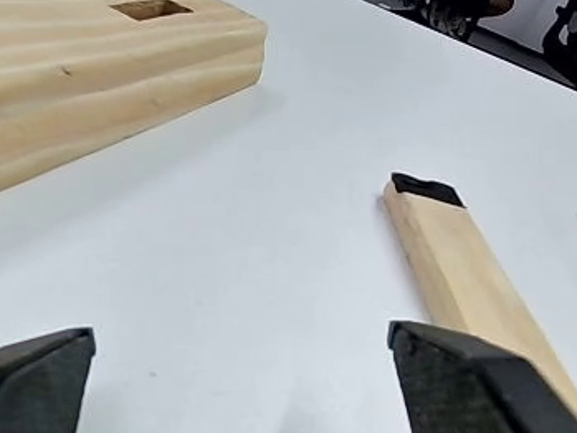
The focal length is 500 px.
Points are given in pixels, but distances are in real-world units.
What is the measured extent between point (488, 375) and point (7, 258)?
0.402ft

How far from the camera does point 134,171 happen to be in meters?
0.183

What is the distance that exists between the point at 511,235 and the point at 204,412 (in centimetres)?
17.2

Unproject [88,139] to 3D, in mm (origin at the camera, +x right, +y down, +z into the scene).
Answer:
(-70, -26, 176)

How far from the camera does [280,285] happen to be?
15.7 centimetres

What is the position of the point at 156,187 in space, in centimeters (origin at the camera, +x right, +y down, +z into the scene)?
(-4.7, -1.0, 17.8)

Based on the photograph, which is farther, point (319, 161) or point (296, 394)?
point (319, 161)

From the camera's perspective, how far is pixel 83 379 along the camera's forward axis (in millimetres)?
85

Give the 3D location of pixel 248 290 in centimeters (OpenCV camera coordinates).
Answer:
(-1.2, 2.3, 15.1)

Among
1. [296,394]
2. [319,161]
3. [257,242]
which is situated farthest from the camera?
[319,161]

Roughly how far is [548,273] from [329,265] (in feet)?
0.337

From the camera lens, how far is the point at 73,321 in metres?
0.121

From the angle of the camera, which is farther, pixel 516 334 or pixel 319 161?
pixel 319 161

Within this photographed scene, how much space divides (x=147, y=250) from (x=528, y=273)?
0.153 m

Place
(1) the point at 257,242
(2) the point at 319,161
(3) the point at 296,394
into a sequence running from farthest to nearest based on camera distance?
(2) the point at 319,161, (1) the point at 257,242, (3) the point at 296,394

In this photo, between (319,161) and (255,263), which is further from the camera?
(319,161)

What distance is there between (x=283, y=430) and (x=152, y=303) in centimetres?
5.0

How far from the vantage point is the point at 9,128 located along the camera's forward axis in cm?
14.2

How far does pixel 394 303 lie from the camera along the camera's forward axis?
0.551 feet

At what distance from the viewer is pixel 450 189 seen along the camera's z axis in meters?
0.218

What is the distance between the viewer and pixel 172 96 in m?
0.211

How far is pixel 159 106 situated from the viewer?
206 mm

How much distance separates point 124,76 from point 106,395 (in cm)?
11.3
